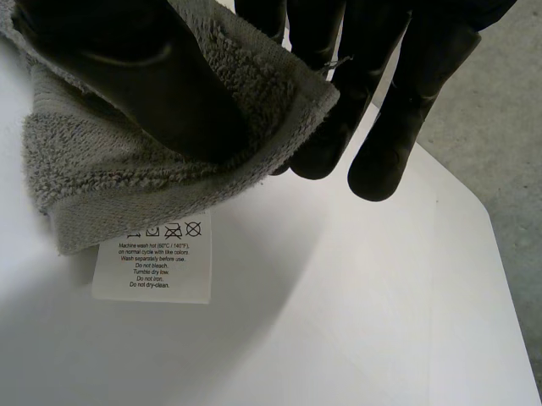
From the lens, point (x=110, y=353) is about 13 centimetres away.
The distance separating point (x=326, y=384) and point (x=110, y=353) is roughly 11 centimetres.
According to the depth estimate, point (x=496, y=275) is 42 centimetres from the camera.
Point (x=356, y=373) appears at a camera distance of 19 centimetres.
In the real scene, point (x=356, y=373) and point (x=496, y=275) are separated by 34 centimetres, point to point.
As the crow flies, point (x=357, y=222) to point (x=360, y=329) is 11 centimetres.
